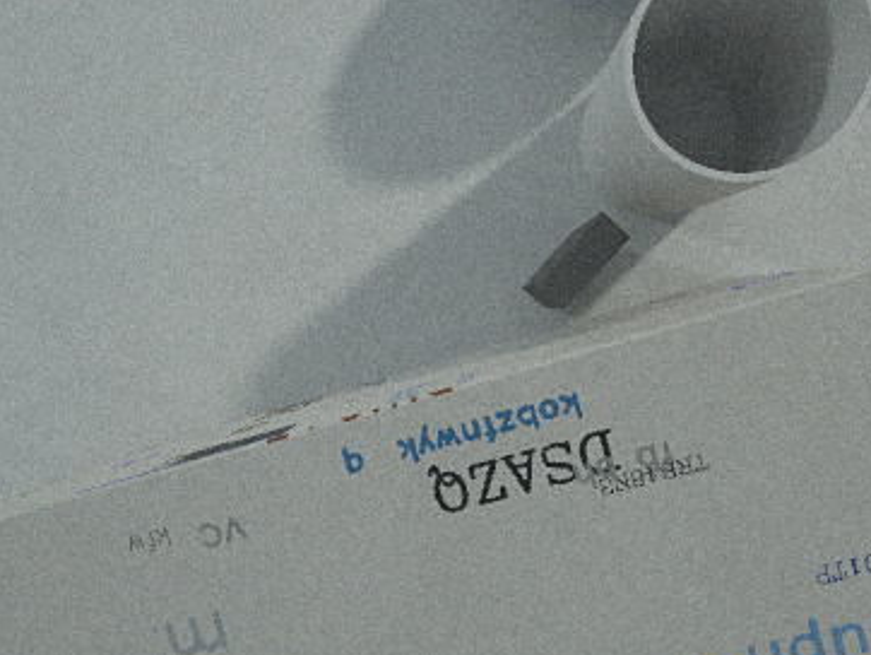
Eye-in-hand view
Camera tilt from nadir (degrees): 4
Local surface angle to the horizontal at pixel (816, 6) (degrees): 90
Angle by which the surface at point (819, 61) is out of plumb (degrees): 0
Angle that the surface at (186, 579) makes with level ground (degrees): 0
